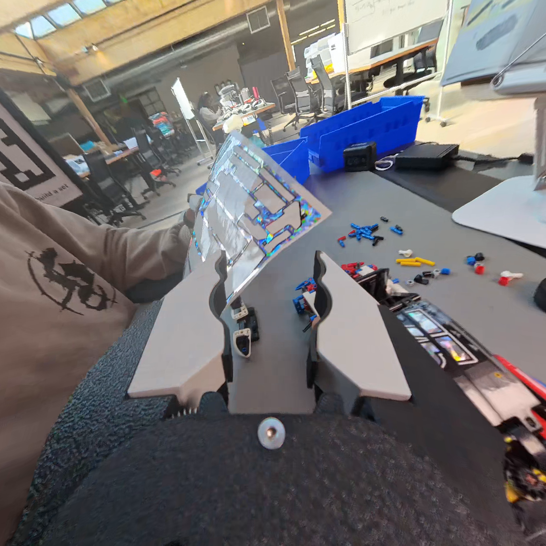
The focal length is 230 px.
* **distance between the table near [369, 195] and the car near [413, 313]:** 14.9 inches
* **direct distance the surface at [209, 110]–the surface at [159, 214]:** 75.0 inches
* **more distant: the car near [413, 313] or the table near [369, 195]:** The table
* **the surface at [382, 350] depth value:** 2.9 inches
